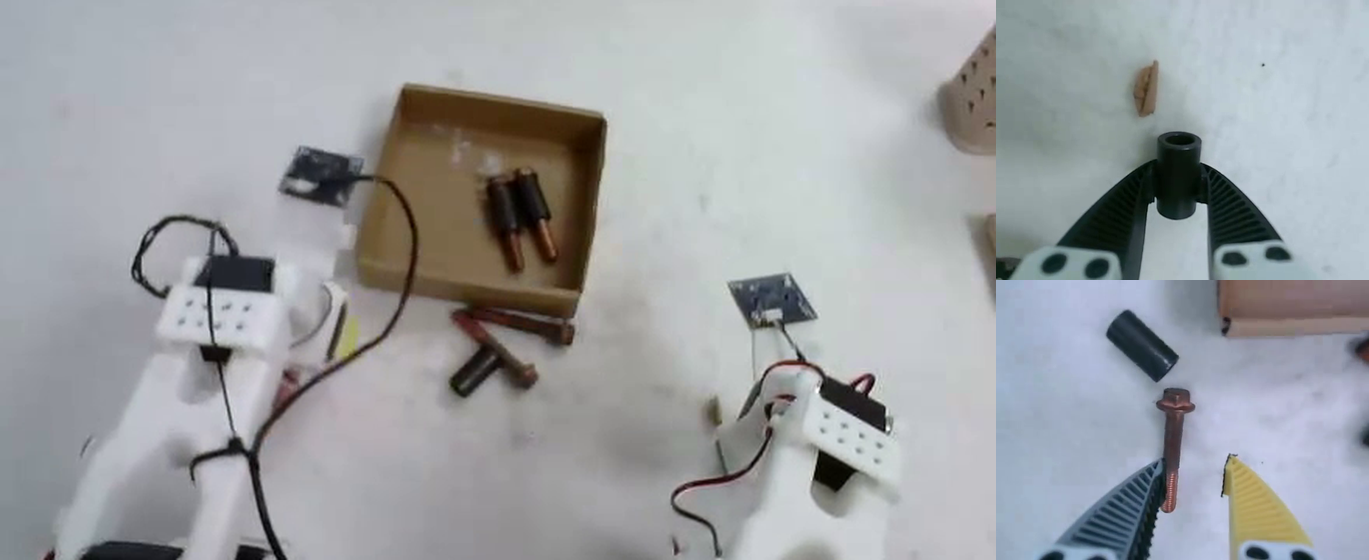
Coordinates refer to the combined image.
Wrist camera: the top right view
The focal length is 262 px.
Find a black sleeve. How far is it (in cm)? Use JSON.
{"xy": [1178, 149], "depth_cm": 10.5}
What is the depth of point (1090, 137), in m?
0.117
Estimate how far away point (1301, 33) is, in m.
0.106
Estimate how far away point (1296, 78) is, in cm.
11.3
